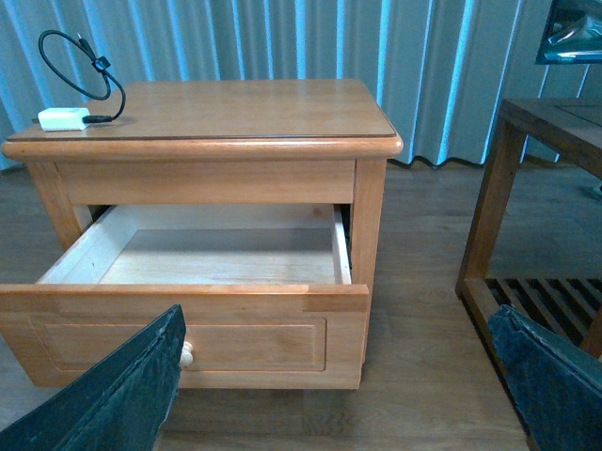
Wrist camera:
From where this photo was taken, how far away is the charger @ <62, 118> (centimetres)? 45.9 centimetres.
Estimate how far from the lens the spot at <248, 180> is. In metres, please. 0.466 metres.
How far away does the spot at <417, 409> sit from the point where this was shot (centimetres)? 66.1 centimetres.
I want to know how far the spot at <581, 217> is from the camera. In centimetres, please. 118.4 centimetres.
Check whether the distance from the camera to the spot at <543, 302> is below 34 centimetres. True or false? False.
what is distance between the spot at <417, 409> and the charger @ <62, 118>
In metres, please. 0.707 metres.
